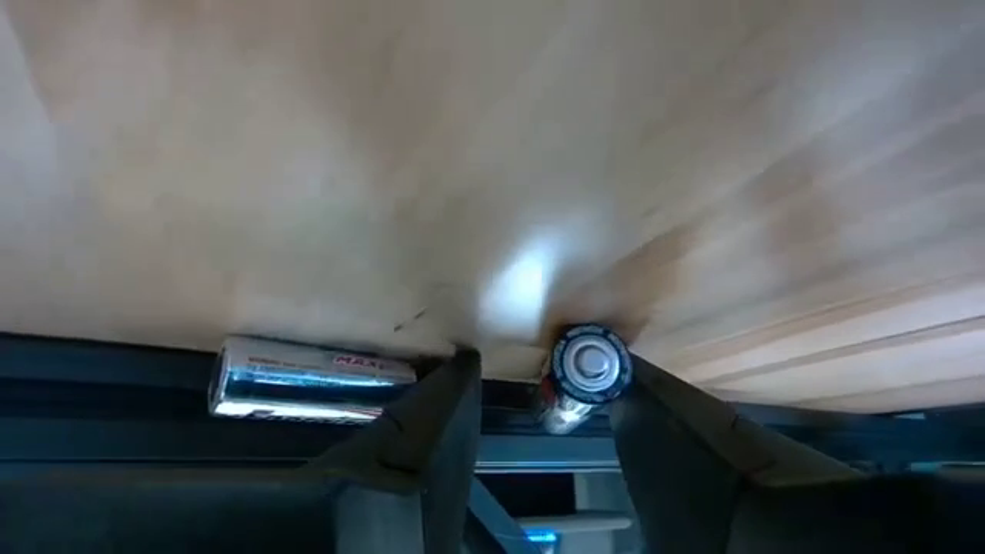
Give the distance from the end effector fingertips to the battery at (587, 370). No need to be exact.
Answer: 23mm.
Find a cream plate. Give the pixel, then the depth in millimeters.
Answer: Cream plate not found.
